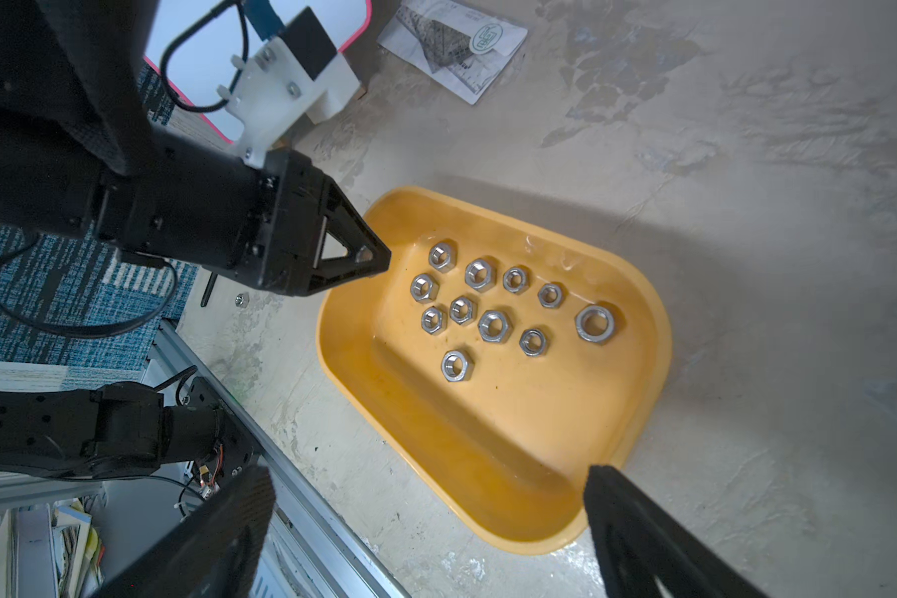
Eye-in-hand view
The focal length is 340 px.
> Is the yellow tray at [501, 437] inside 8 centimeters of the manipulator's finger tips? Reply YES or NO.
NO
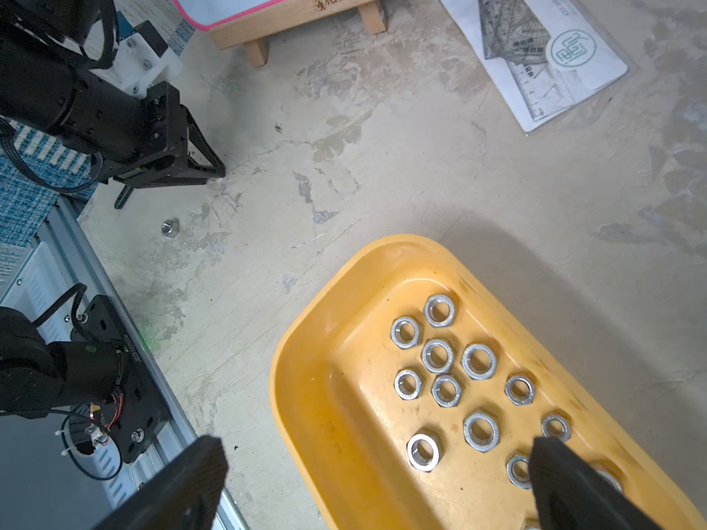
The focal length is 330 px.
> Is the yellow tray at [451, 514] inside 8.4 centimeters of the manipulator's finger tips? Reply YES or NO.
NO
